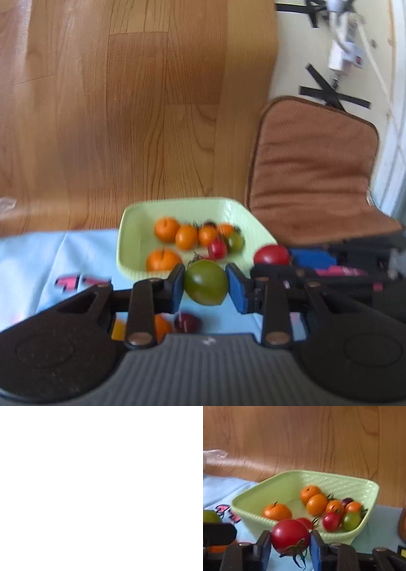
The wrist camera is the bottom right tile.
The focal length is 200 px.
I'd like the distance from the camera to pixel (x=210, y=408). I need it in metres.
0.522 m.
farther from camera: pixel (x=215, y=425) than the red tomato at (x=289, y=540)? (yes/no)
Yes
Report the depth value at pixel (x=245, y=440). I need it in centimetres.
Its depth is about 50.6 cm.
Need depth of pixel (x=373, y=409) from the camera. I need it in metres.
Pixel (x=373, y=409) sits about 0.334 m away.
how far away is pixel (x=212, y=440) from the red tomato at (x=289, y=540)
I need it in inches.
The distance is about 21.3 in.
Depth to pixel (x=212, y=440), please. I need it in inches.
Its depth is about 22.5 in.
